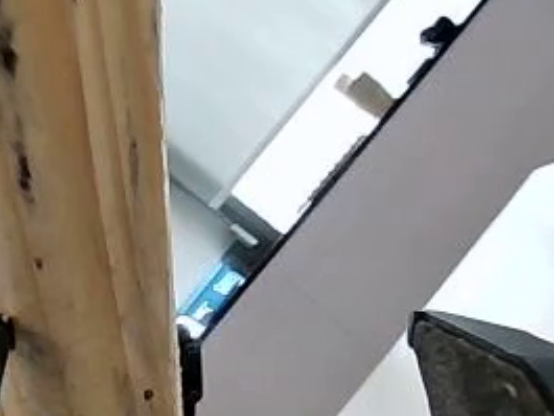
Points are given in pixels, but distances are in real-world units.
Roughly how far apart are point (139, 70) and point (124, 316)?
0.124 ft

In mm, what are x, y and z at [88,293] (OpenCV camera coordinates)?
(-30, 13, 97)

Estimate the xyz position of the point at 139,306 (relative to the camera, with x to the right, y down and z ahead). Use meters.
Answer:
(-0.022, 0.016, 0.101)

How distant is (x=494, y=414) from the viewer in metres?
0.07

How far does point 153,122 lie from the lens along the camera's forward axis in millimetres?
95

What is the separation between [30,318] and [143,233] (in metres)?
0.02

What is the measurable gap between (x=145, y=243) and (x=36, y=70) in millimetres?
29

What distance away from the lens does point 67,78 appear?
0.294 feet

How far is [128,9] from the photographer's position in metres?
0.09

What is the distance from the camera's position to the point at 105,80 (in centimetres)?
9.1

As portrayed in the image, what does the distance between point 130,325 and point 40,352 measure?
0.61 inches

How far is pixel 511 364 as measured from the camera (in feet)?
0.24

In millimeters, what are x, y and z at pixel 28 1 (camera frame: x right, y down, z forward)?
(-33, -27, 86)

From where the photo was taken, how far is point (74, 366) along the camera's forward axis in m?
0.10

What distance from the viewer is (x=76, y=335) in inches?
3.86

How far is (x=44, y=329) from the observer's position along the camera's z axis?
9.7 centimetres
